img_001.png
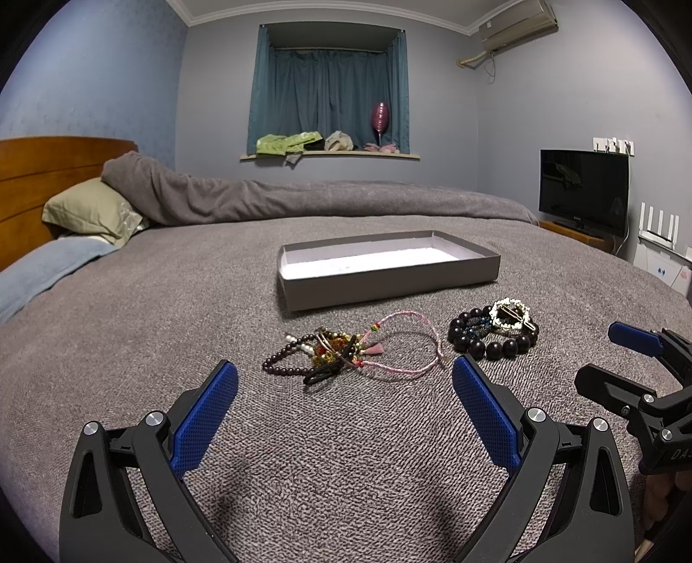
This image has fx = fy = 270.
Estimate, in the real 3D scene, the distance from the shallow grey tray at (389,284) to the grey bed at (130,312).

approx. 34.8 cm

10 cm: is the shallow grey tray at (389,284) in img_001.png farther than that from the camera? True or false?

true

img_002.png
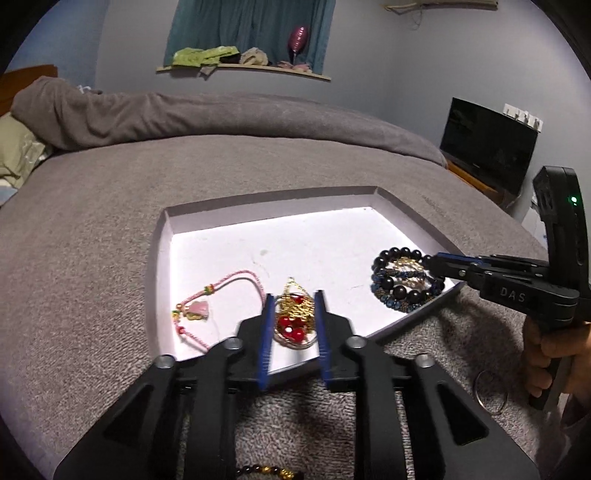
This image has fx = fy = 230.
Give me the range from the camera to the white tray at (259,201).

approx. 25.6 cm

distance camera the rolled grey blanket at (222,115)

approx. 57.0 cm

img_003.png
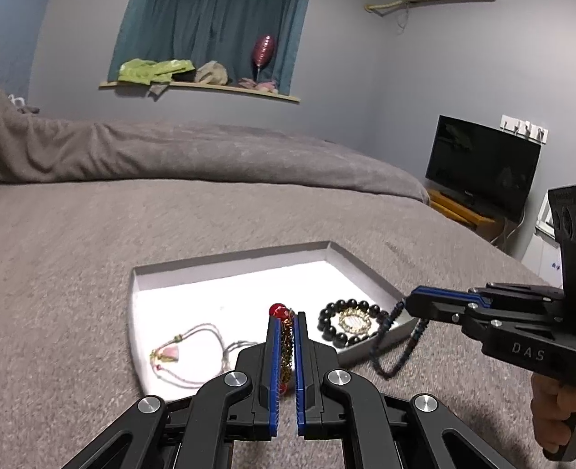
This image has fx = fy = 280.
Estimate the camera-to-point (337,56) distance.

approx. 213.2 cm

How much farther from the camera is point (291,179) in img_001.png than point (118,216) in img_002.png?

195.4 cm

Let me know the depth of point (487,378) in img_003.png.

approx. 23.3 cm

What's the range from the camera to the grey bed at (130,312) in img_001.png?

approx. 27.6 cm

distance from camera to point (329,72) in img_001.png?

approx. 228.8 cm

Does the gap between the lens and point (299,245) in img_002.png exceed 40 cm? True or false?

false

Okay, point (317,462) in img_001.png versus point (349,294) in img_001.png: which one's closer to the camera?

point (317,462) in img_001.png

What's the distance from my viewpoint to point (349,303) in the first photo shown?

approx. 29.7 cm

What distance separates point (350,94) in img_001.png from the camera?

approx. 242.2 cm

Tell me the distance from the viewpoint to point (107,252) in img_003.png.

approx. 36.3 cm

